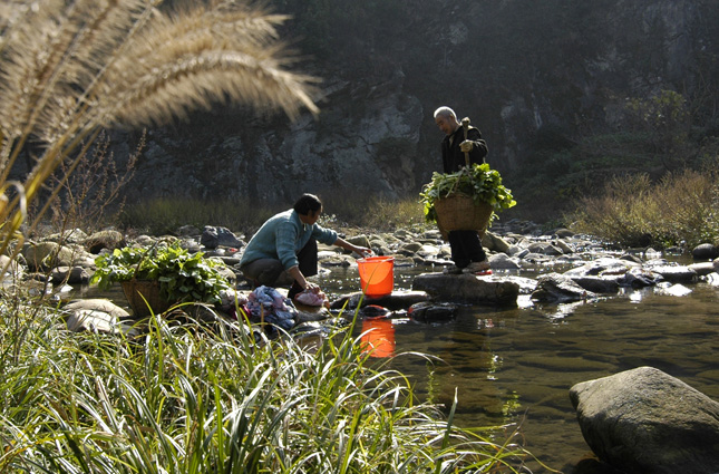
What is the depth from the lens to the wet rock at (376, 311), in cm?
735.2
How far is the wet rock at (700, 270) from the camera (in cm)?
982.0
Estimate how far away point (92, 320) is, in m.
4.621
